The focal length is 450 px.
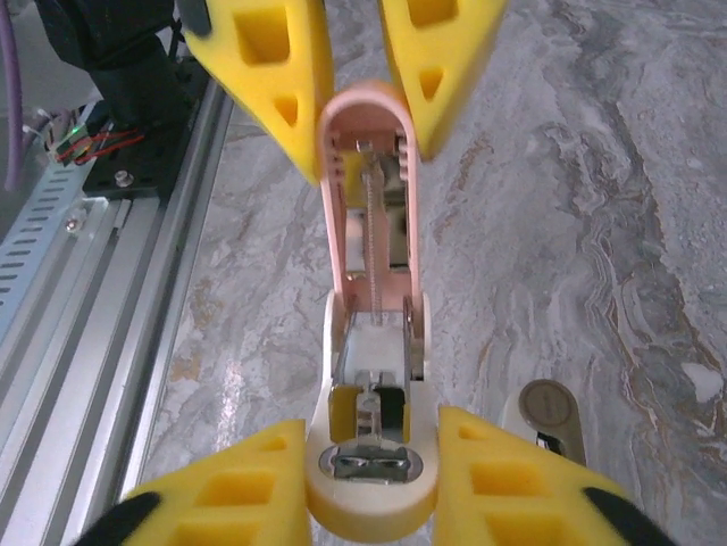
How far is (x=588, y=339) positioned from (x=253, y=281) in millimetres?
205

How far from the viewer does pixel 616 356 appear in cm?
24.1

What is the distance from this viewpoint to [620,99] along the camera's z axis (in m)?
0.377

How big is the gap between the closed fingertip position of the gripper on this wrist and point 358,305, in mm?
33

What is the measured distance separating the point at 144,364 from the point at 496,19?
25.9 centimetres

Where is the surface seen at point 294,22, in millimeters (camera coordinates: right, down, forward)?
(-14, -49, 86)

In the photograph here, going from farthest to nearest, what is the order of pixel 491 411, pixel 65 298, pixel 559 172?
pixel 559 172 > pixel 65 298 > pixel 491 411

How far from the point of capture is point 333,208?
0.100m

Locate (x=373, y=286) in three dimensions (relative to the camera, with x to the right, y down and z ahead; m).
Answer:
(0.002, 0.003, 0.108)

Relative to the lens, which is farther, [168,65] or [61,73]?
[61,73]

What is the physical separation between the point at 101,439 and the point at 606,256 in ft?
1.031

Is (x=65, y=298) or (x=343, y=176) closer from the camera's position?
(x=343, y=176)

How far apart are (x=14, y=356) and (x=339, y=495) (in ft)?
0.934

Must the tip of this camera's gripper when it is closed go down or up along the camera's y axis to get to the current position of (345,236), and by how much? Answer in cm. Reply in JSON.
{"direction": "up", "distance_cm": 4.4}

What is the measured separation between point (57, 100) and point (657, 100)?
0.567 m

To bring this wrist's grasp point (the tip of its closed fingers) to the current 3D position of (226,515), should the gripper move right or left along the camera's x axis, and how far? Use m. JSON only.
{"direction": "left", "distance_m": 0.020}

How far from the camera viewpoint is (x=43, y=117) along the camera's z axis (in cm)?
42.1

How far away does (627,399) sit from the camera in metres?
0.227

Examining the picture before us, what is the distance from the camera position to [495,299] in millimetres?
268

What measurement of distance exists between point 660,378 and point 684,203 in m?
0.141

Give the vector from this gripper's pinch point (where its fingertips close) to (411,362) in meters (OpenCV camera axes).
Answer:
(0.010, -0.015, 0.007)

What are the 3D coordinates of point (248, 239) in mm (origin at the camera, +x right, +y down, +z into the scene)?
(-82, -24, 311)

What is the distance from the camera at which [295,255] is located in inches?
11.80

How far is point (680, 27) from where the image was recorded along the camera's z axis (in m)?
0.438

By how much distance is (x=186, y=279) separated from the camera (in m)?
0.295

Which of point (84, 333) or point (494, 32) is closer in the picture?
point (494, 32)

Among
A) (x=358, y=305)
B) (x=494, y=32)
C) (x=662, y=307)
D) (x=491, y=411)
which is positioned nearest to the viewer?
(x=494, y=32)
